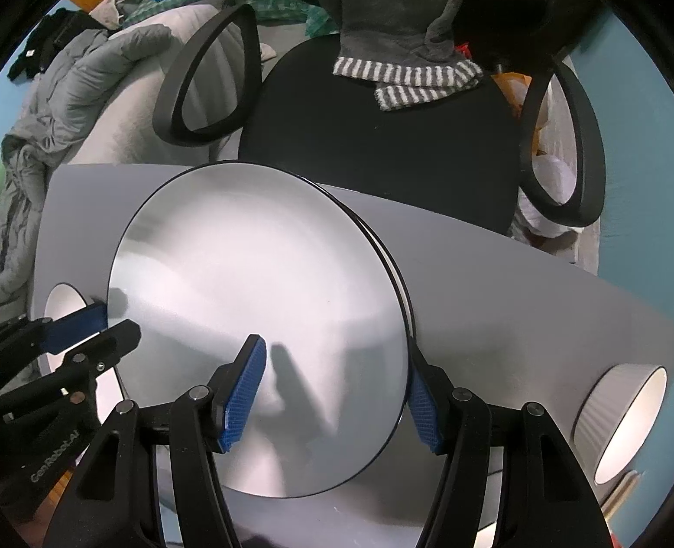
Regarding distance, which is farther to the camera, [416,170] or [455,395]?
[416,170]

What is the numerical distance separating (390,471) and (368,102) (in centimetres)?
41.5

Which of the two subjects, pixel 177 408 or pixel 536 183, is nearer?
pixel 177 408

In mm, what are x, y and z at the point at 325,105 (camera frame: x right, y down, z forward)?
(-15, -245, 331)

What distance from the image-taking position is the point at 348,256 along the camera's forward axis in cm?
10.7

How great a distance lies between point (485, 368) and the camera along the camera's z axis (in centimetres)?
12.0

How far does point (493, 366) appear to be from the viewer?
12.0 centimetres

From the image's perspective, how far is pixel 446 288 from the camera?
0.399ft

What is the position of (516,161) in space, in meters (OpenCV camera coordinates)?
(0.262, -0.163, 0.298)

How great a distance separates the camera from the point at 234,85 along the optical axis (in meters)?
0.69

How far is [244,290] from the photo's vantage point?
0.421ft

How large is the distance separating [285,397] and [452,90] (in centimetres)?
41.7

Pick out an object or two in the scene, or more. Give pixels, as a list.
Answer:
- white ribbed bowl [621, 414]

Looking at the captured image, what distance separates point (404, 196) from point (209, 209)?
0.886 ft

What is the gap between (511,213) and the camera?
0.999 feet

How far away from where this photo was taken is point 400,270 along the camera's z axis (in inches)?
4.85

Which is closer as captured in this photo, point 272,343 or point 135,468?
point 135,468

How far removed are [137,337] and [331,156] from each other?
1.020ft
